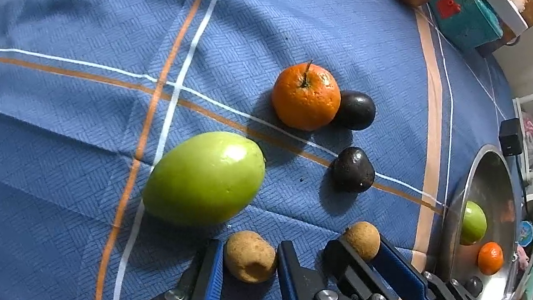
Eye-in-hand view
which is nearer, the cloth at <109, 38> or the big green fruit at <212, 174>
big green fruit
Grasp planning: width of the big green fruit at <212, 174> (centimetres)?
4.1
